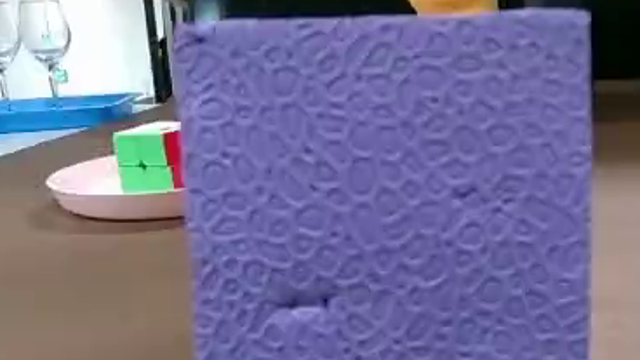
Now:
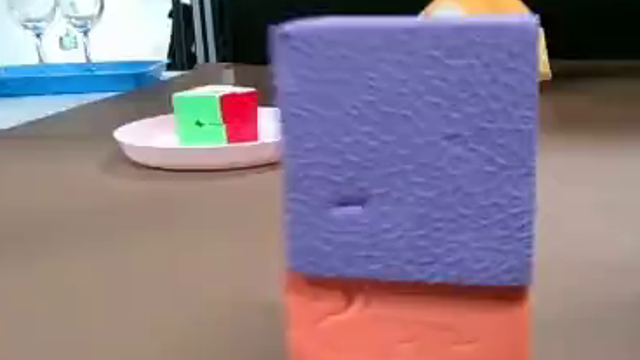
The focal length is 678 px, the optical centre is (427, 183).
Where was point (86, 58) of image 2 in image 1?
[52, 93]
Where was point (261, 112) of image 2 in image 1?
hidden
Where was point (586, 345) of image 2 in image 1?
out of view
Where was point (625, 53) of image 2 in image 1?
[617, 73]
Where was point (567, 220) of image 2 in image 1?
hidden
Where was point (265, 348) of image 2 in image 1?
out of view
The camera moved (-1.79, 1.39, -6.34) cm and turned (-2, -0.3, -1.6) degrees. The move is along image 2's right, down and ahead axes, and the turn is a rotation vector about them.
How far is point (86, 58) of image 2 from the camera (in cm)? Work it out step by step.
Same point in image 1: (52, 93)
Lens distortion: small
Without the rotation = (52, 93) rotated by (2, 0.3, 1.6) degrees = (58, 59)
Shift in x = 58 - 86 = -28 px
Pixels from centre = 58 - 427 = -369 px
Depth = (focal length * move right - pixels from centre * move ahead) / shift = (678 * (-1.79) - (-369) * (-6.34)) / (-28) = (-1213.62 - 2339.46) / (-28) = -3553.08 / (-28) = 126.9 cm
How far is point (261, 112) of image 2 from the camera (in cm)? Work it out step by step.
Same point in image 1: hidden, so can't triangulate
Depth by eye ~ 62.5 cm
